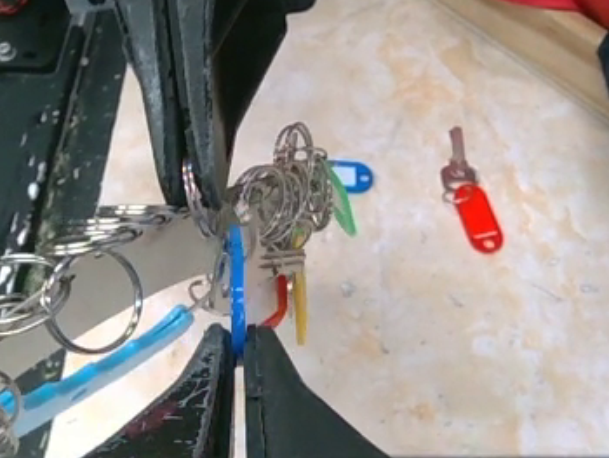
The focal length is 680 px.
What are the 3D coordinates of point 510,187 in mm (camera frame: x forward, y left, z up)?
(455, -134, 27)

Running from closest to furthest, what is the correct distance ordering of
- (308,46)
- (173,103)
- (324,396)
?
(173,103), (324,396), (308,46)

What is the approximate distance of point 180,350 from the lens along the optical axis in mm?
397

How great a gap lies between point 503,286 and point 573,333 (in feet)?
0.156

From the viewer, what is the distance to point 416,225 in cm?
44.0

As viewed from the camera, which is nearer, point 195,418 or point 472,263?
point 195,418

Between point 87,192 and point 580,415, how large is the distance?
0.335m

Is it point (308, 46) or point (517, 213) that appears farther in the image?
point (308, 46)

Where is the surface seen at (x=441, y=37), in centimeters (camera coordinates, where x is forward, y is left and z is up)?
(51.4, -10.0, 14.1)

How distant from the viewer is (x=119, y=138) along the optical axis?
1.530ft

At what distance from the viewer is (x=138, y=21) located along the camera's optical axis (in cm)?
15.4

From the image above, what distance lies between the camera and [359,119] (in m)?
0.478

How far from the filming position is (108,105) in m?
0.492

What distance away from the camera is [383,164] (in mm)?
461

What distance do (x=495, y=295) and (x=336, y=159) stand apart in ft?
0.439

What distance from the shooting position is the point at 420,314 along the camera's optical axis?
411 millimetres

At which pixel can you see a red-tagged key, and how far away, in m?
[470, 211], 0.442 m

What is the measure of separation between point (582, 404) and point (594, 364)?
26 mm
